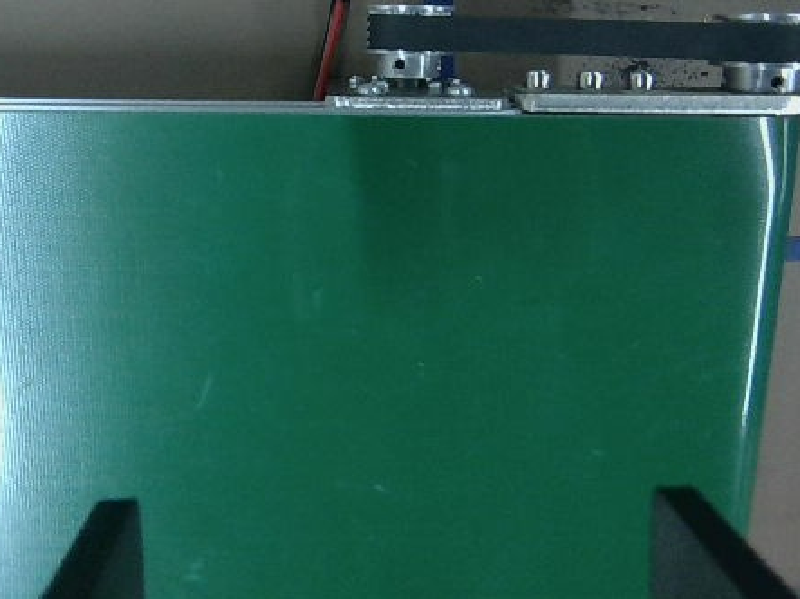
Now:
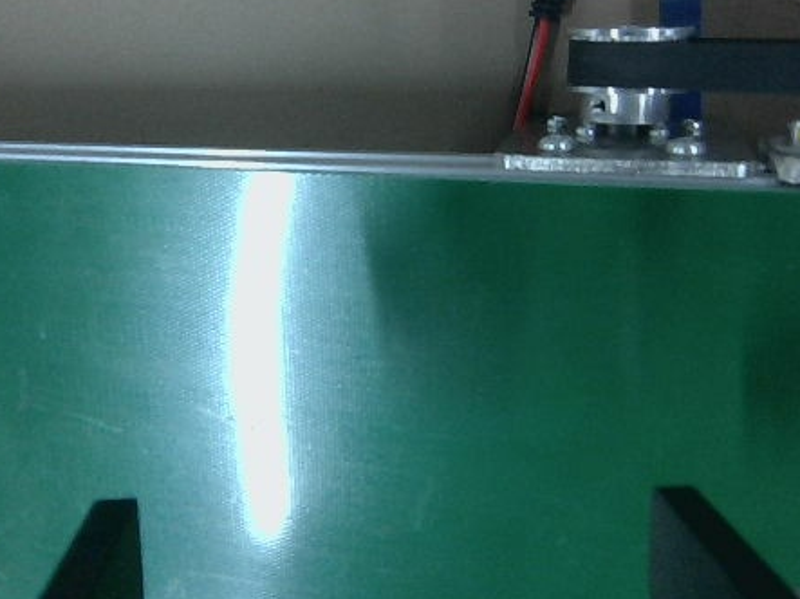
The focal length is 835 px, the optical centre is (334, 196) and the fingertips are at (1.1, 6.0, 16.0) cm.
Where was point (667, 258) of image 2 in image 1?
[451, 170]
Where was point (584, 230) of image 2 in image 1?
[394, 152]
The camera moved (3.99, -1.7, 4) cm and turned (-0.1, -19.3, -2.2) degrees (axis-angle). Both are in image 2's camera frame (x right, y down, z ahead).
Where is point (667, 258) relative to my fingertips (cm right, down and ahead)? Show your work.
Same point in image 1: (451, 170)
Lens distortion: small
Without the rotation = (451, 170) rotated by (0.1, 19.3, 2.2) degrees = (766, 176)
Disparity in x = 766 - 667 = 99 px
Pixels from centre = 766 - 334 = 432 px
Depth = (focal length * move right - pixels from centre * move ahead) / disparity = (835 * 3.99 - 432 * 4) / 99 = (3331.65 - 1728) / 99 = 1603.65 / 99 = 16.2 cm
Right of the camera = (x - centre x) * depth / focal length = (667 - 334) * 16.2 / 835 = 6.5 cm
Down from the camera = (y - centre y) * depth / focal length = (258 - 196) * 16.2 / 835 = 1.2 cm
From the fingertips = (right, down, depth) - fingertips = (6.5, 1.2, 16.2) - (1.1, 6.0, 16.0) = (5.4, -4.8, 0.2) cm
Between the fingers? no
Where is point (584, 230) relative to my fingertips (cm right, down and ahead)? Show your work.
Same point in image 1: (394, 152)
Lens distortion: small
Without the rotation = (394, 152) rotated by (0.1, 19.3, 2.2) degrees = (697, 155)
Disparity in x = 697 - 584 = 113 px
Pixels from centre = 697 - 334 = 363 px
Depth = (focal length * move right - pixels from centre * move ahead) / disparity = (835 * 3.99 - 363 * 4) / 113 = (3331.65 - 1452) / 113 = 1879.65 / 113 = 16.6 cm
Right of the camera = (x - centre x) * depth / focal length = (584 - 334) * 16.6 / 835 = 5.0 cm
Down from the camera = (y - centre y) * depth / focal length = (230 - 196) * 16.6 / 835 = 0.7 cm
From the fingertips = (right, down, depth) - fingertips = (5.0, 0.7, 16.6) - (1.1, 6.0, 16.0) = (3.9, -5.3, 0.6) cm
Between the fingers? no
